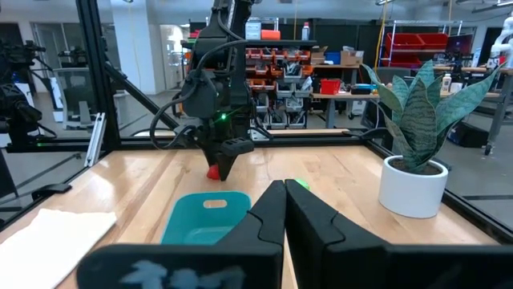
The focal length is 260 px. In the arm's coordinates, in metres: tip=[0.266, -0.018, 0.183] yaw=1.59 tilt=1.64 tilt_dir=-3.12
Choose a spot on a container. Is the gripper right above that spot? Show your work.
Container: pixel (207, 213)
Going straight down, the gripper lands: below the image
Gap right in the image ≈ -0.088 m
Gap up in the image ≈ 0.235 m
Image right, in the arm's axes = (cos(yaw), sin(yaw)) = (cos(1.59), sin(1.59)) = (-0.019, 1.000)
Image up, in the arm's axes = (-sin(yaw), cos(yaw)) = (-1.000, -0.019)
Move = gap right × image right + gap up × image up = -0.088 × (-0.019, 1.000) + 0.235 × (-1.000, -0.019) = (-0.233, -0.092) m
New position = tip + move = (0.266, -0.018) + (-0.233, -0.092) = (0.033, -0.110) m
Length of the move = √((-0.233)² + (-0.092)²) = 0.251 m
Lined up (within 0.02 m)? 0.251 ≥ 0.02, so no
